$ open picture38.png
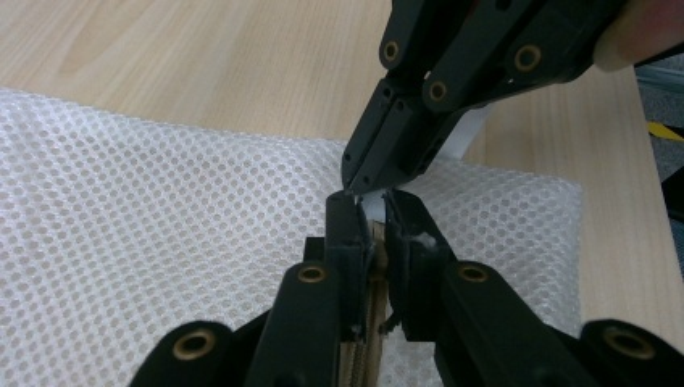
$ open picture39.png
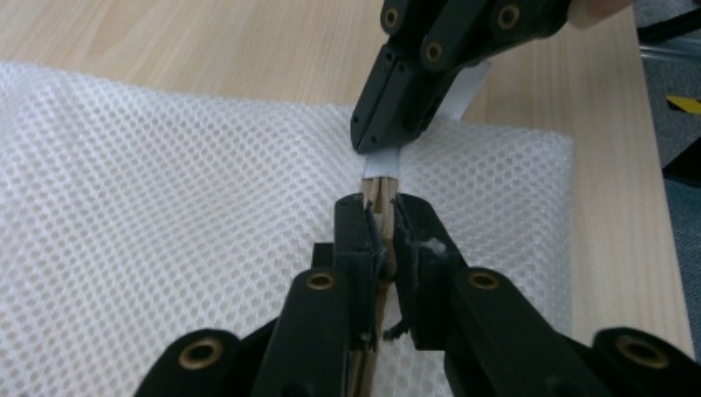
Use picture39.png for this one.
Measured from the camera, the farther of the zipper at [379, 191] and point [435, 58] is the zipper at [379, 191].
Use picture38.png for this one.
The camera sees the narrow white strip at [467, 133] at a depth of 125 millimetres.
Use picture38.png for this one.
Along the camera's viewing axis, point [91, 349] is 104 millimetres out.
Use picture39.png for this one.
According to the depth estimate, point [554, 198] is 129 millimetres from the camera.
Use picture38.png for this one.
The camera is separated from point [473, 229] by 117 millimetres.
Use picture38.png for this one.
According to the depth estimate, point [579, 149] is 145 millimetres from the camera.
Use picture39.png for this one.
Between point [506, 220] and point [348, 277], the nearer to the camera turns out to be point [348, 277].
